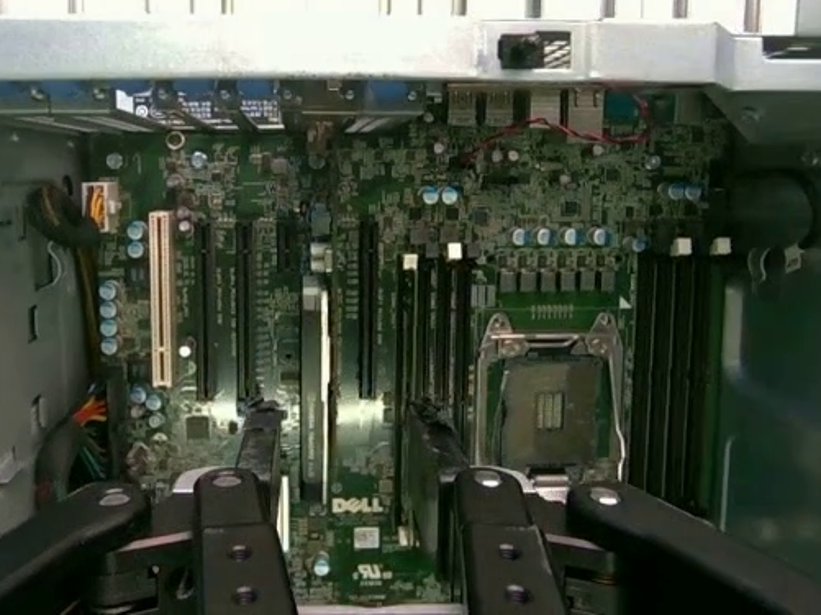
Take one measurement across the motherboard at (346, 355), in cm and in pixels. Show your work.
Actual size ≈ 26.9 cm
Opposite edges: (110, 383), (636, 322)
Size in pixels = √((636 − 110)² + (383 − 322)²) = 530 px
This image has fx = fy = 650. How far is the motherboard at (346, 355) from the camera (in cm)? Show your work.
Depth = focal length × actual size ÷ size in pixels = 650 × 26.9 ÷ 530 = 33.0 cm
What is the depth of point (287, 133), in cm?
32.0
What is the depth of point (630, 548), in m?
0.09
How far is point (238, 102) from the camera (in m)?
0.21
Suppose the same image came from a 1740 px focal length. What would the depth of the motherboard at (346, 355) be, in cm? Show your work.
Depth = focal length × actual size ÷ size in pixels = 1740 × 26.9 ÷ 530 = 88.3 cm
